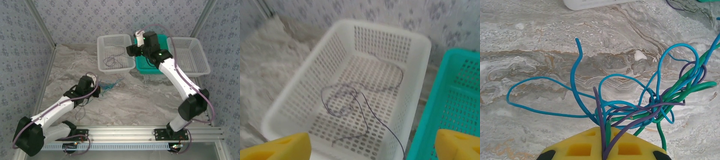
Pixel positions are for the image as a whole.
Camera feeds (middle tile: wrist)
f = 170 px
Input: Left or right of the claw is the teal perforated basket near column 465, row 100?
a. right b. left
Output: a. right
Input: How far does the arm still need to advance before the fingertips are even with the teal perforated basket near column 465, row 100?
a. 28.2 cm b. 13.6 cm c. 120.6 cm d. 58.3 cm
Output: a. 28.2 cm
